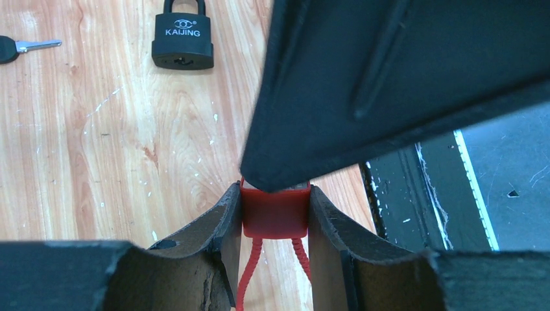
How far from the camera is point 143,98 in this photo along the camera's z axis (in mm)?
273

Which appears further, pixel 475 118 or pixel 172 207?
pixel 172 207

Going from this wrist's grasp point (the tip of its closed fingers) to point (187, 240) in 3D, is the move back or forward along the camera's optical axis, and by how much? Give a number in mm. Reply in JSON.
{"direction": "back", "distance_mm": 72}

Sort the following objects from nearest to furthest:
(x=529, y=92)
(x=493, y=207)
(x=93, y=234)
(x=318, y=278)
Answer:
(x=529, y=92) < (x=318, y=278) < (x=93, y=234) < (x=493, y=207)

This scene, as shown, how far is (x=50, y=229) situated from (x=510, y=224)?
46.8cm

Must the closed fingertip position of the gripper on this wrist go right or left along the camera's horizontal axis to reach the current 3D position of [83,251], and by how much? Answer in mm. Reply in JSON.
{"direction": "left", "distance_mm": 22}

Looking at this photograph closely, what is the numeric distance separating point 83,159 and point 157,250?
0.240 meters

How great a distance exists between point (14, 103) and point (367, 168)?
1.130 feet

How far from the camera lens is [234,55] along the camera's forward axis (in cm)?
29.9

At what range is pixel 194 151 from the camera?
272 mm

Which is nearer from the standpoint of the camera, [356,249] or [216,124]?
[356,249]

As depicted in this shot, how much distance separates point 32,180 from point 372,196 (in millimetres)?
321

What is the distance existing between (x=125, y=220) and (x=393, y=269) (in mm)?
262

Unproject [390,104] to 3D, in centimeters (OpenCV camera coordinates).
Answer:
(2.3, -1.1, 5.8)

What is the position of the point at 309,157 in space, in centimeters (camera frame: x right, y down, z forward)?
(0.7, 0.0, 6.9)

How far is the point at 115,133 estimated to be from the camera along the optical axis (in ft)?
0.860

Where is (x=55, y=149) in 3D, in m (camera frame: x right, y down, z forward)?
(-0.203, -0.007, 0.250)

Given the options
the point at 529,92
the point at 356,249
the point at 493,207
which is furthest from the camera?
the point at 493,207

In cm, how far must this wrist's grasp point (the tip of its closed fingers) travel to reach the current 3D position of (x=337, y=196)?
15.4

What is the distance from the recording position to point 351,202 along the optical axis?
0.292 metres

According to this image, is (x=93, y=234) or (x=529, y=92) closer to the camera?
(x=529, y=92)

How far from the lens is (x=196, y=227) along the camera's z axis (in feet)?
0.291

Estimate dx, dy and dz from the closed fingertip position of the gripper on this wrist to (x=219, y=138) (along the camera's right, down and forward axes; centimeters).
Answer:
(-5.9, -3.6, 13.0)

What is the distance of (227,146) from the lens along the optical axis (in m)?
0.279

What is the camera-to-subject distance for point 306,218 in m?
0.134

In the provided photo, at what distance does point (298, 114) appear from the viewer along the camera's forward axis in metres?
0.067

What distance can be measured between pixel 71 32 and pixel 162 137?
0.140 meters
